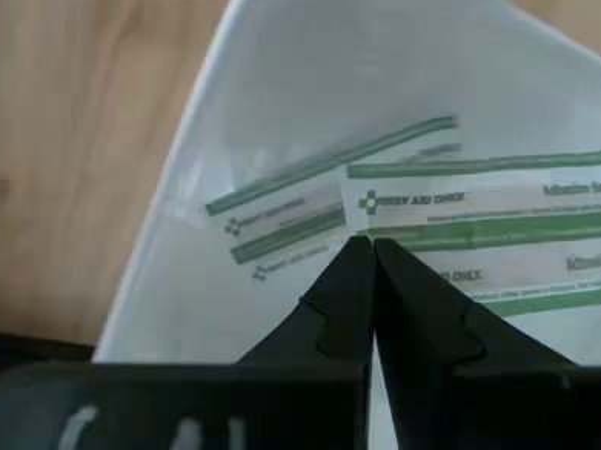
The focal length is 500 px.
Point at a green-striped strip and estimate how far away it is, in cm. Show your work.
Pixel: (326, 160)
Endpoints: (207, 206), (452, 117)
Apparent size = sqrt((452 - 207)^2 + (206 - 117)^2) = 261 px
Real size: about 8.7 cm
Distance = focal length * real size / apparent size = 500 * 8.7 / 261 = 16.7 cm
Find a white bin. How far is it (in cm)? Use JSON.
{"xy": [368, 34], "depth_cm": 15.2}
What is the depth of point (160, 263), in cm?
17.0
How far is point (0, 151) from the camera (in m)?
0.149
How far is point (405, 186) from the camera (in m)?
0.166
